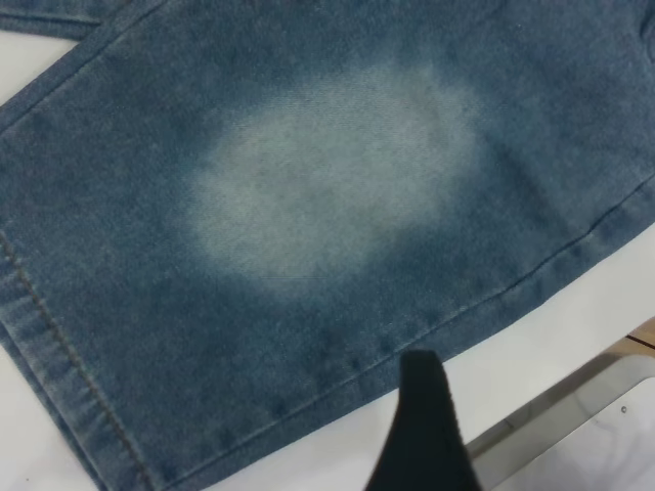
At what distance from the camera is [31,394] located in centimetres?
25.5

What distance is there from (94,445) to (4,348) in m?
0.052

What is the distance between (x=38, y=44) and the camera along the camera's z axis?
0.857 feet

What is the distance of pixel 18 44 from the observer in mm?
258

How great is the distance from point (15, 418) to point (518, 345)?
8.94 inches

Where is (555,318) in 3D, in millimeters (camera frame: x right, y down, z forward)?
(112, 34, 320)

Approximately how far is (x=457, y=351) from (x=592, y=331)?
0.083 meters

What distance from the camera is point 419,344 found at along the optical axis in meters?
0.281

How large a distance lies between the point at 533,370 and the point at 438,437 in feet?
0.779

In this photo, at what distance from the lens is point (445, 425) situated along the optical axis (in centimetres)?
9.7

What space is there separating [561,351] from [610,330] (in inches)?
1.23

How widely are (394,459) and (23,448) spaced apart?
21.8 cm

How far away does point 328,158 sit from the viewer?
27.7cm

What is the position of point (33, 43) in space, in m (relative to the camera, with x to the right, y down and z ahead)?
(-0.124, -0.086, 0.260)

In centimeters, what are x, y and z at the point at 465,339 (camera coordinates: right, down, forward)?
(6.0, 4.0, 28.9)

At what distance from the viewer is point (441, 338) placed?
28.4cm

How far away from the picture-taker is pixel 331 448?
28.3 cm

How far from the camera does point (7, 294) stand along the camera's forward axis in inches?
9.67
